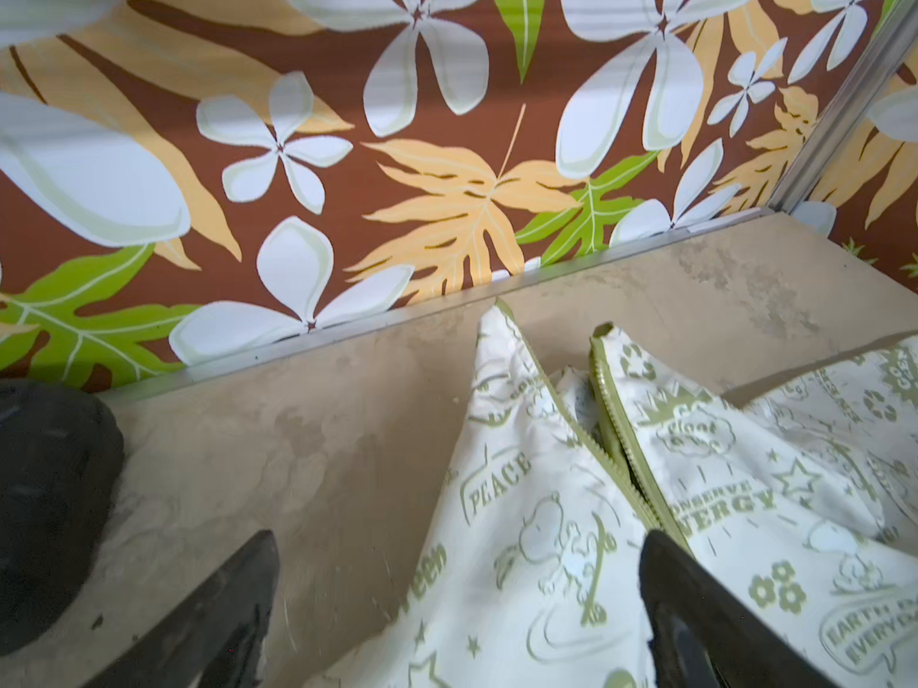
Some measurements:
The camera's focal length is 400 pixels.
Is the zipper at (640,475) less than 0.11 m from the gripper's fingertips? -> No.
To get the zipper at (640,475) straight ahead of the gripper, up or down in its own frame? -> Down.
